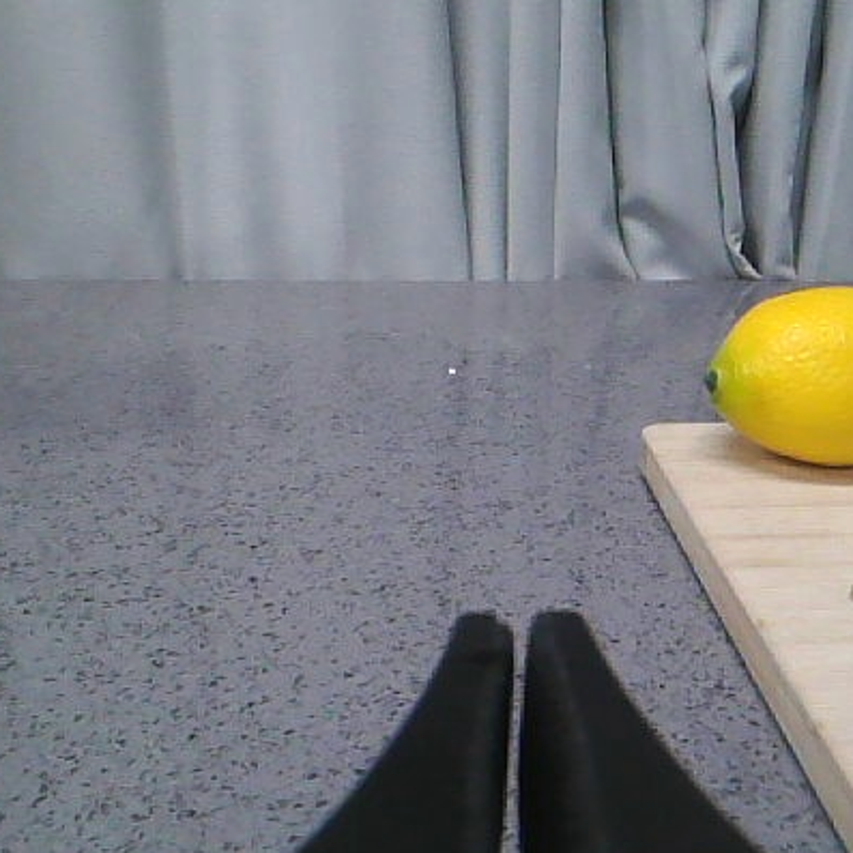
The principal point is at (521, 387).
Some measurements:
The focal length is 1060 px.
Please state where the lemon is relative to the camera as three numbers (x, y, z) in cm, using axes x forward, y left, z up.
(35.4, -10.3, 0.4)
